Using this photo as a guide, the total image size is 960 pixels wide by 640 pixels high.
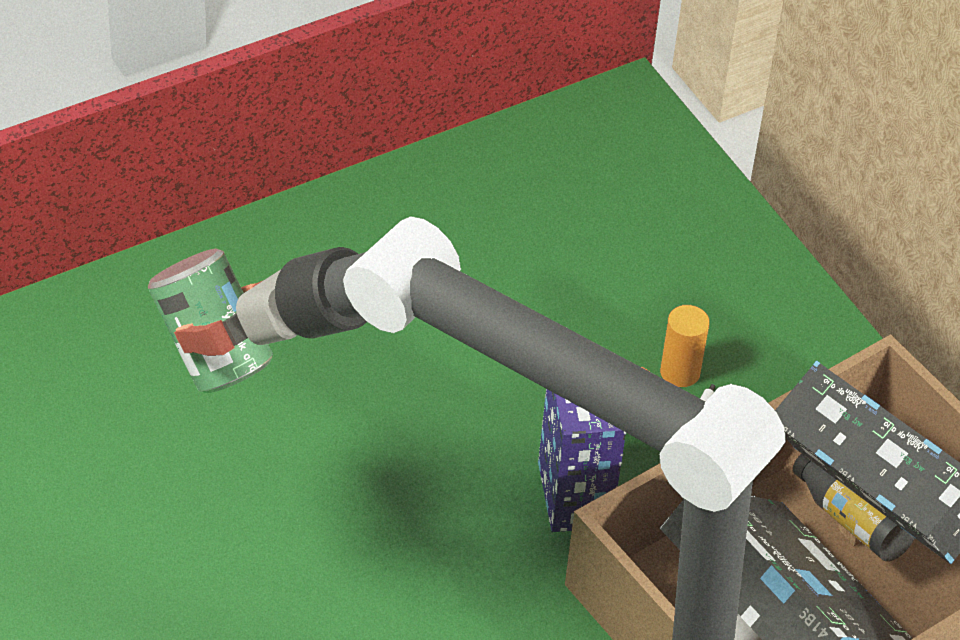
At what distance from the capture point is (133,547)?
273.4 cm

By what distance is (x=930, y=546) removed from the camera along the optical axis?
2636 millimetres

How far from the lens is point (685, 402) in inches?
82.87

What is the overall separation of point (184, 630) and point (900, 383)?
0.76 metres

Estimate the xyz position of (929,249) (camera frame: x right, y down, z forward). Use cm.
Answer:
(52.0, -8.1, 322.4)

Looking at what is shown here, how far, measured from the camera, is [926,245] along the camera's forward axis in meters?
3.23

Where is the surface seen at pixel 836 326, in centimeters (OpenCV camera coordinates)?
(37.9, 0.7, 296.9)

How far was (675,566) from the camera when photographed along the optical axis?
9.020 ft

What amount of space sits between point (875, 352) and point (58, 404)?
2.720 ft

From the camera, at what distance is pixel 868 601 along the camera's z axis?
2.67m

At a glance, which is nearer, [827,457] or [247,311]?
[247,311]

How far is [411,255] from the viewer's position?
2.25 metres

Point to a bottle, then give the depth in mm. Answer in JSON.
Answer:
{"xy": [853, 512], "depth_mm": 2716}

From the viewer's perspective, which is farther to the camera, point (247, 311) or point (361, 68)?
point (361, 68)

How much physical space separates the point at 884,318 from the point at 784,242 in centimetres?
37.5

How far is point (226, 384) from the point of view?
2446 mm

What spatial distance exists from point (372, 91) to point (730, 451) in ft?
3.46

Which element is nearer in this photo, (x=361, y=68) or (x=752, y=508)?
(x=752, y=508)

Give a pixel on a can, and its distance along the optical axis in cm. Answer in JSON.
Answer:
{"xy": [206, 303], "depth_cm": 243.0}
